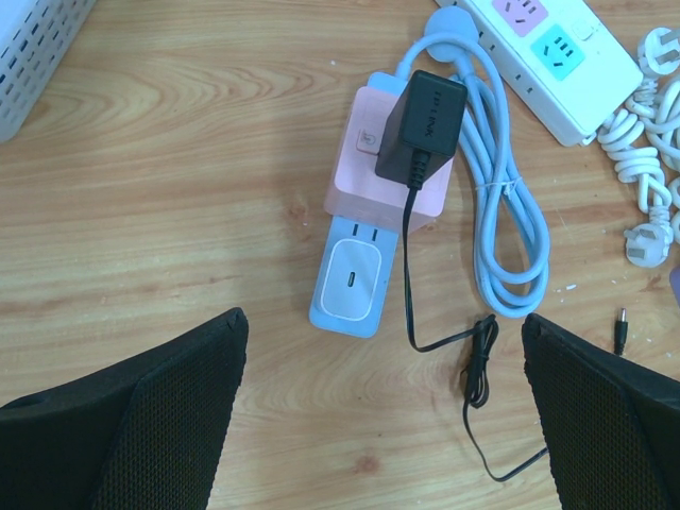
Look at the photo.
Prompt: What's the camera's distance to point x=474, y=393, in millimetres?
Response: It's roughly 305 mm from the lens.

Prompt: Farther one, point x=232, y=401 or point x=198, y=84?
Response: My answer is point x=198, y=84.

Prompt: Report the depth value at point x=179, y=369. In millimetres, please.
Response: Around 103 mm.

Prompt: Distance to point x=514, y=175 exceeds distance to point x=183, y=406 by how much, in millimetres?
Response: Approximately 204 mm.

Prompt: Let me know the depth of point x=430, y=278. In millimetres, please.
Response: About 322 mm.

